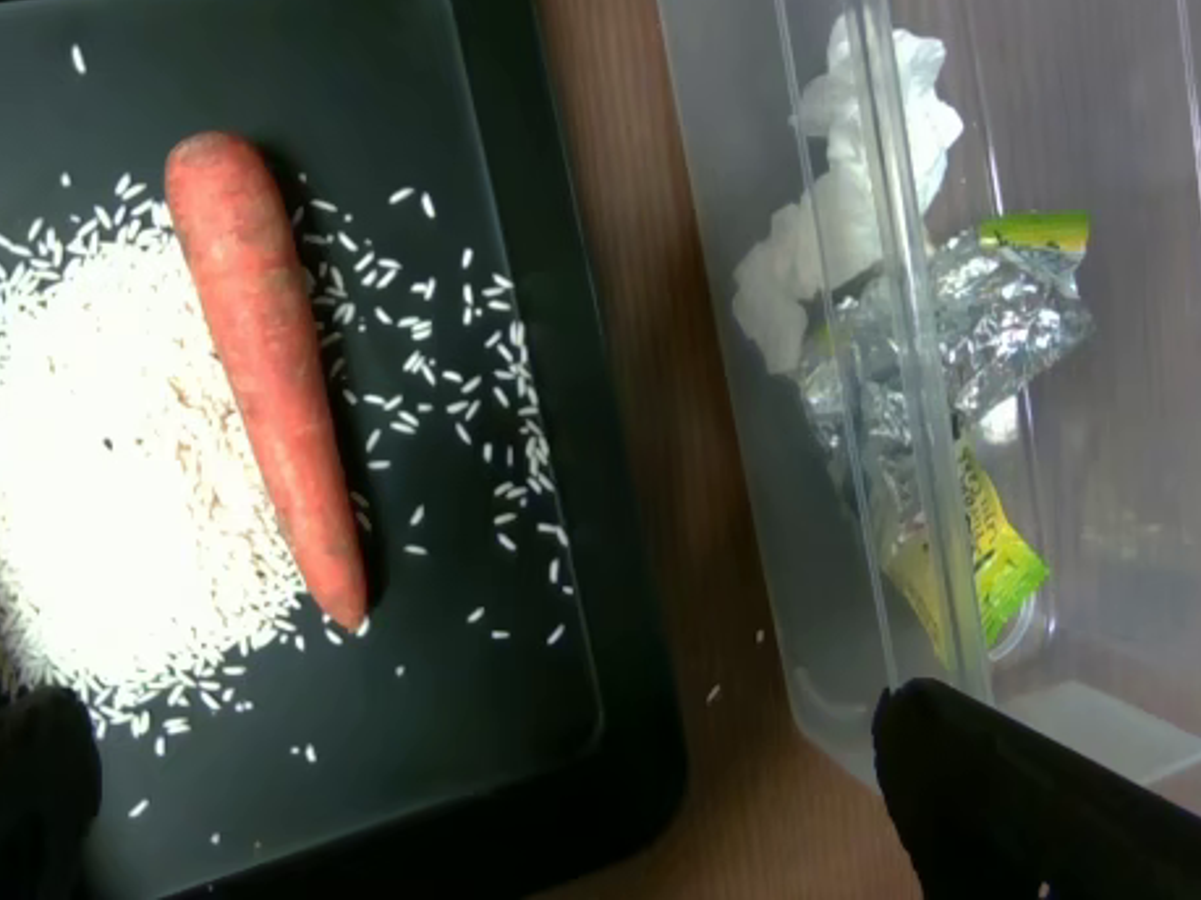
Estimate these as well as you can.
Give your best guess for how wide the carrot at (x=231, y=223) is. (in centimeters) around 2 centimeters
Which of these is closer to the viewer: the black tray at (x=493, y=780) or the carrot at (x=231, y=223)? the carrot
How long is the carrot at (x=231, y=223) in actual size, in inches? around 5 inches
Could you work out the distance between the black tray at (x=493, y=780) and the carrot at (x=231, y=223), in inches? around 7 inches
